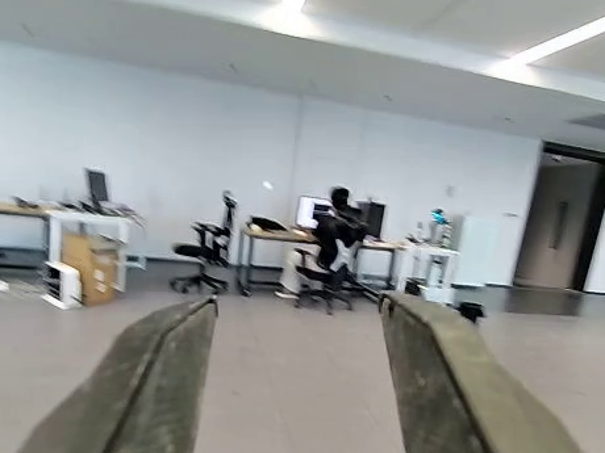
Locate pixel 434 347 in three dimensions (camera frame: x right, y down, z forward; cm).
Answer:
(2.3, 2.1, 6.7)

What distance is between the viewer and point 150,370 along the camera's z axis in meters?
0.065

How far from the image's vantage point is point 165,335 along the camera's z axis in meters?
0.072

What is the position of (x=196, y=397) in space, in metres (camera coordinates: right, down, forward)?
(-0.022, 0.036, 0.081)

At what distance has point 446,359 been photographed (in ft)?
0.208

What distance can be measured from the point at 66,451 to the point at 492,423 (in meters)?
0.060

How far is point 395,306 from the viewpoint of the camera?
8.7cm

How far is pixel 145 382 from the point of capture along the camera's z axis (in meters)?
0.063

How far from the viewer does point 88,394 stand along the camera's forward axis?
6.1cm

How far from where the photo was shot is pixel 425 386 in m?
0.067

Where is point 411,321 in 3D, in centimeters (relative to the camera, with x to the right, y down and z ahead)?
(2.1, 1.9, 7.6)

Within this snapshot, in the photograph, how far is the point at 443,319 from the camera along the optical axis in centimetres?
7.2

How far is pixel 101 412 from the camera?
0.059 metres
